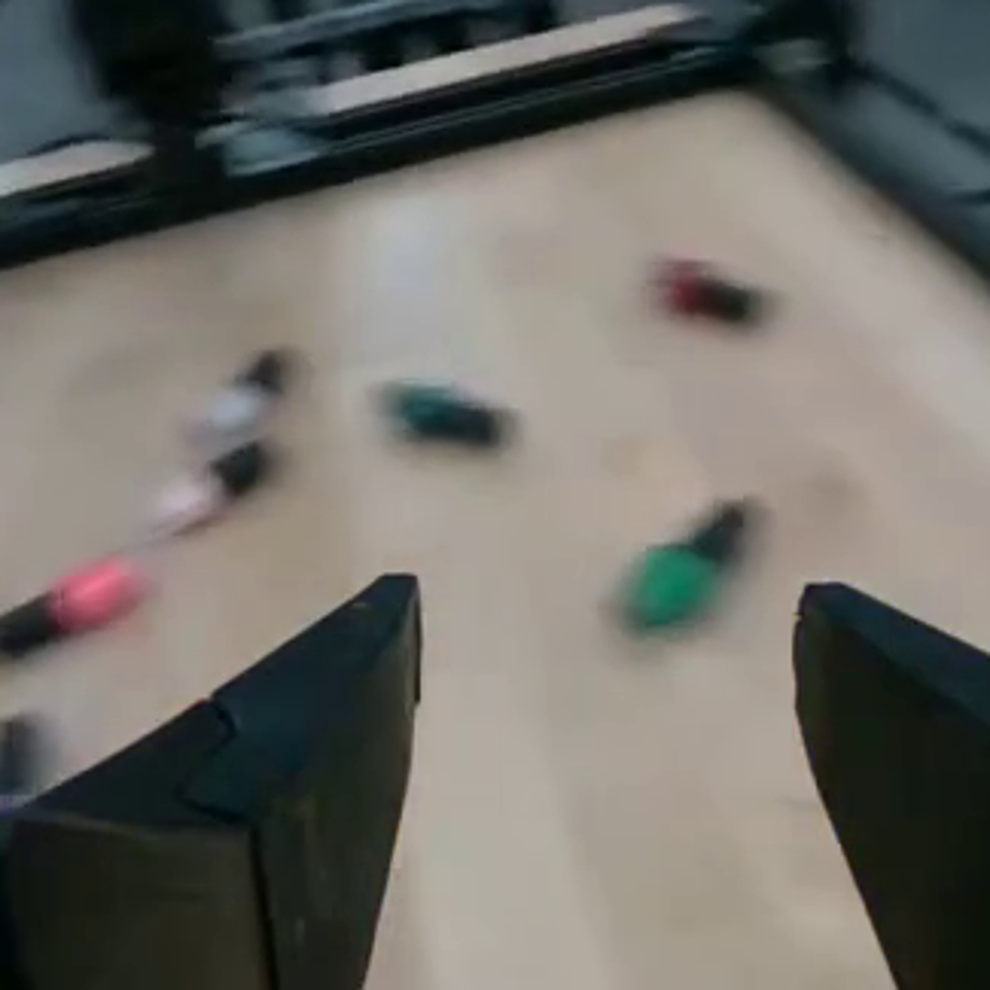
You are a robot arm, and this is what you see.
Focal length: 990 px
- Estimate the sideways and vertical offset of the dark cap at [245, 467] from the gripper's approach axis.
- Shift 120mm left and 97mm down.
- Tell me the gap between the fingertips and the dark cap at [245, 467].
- It's 328mm.
